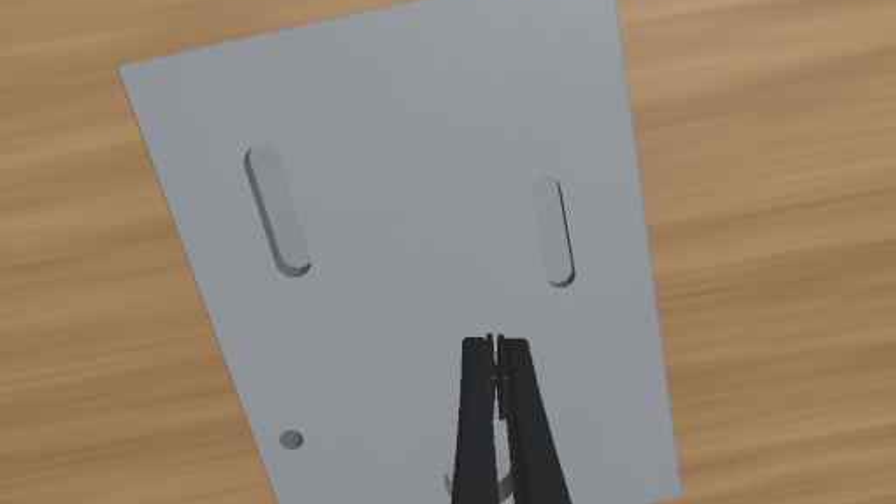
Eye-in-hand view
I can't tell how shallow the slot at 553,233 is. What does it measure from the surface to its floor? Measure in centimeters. 0.3 centimeters
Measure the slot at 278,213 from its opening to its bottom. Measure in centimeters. 0.6 centimeters
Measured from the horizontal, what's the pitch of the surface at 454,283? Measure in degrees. 0 degrees
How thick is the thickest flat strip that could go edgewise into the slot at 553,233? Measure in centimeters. 0.6 centimeters
